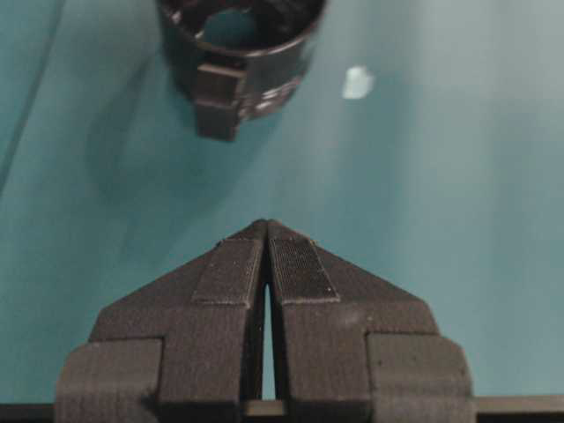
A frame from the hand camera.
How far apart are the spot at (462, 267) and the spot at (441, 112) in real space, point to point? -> 3.1 in
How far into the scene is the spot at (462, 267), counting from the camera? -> 10.3 in
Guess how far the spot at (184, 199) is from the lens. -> 10.2 in
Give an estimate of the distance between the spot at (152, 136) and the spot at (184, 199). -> 1.4 in
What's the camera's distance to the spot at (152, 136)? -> 10.5 in
